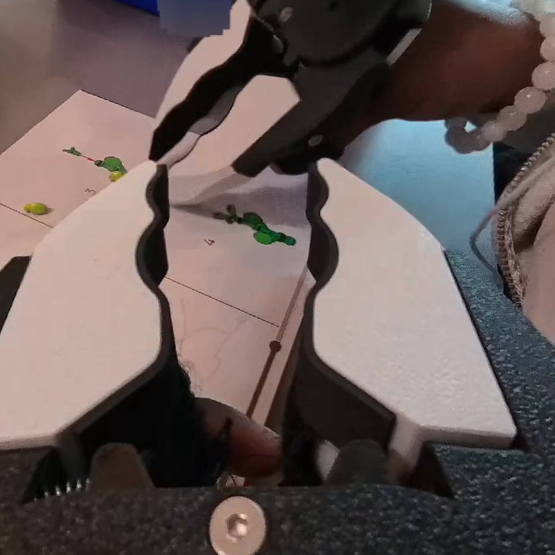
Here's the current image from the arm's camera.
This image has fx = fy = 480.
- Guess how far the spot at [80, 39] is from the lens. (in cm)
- 30 centimeters
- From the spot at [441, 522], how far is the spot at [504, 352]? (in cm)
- 3 centimeters
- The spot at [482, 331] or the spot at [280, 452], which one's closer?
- The spot at [482, 331]
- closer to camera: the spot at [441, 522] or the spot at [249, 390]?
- The spot at [441, 522]
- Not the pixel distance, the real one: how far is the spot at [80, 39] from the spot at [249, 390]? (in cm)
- 27 centimeters
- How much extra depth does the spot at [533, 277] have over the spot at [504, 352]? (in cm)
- 15 centimeters
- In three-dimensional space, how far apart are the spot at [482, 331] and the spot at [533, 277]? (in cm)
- 16 centimeters
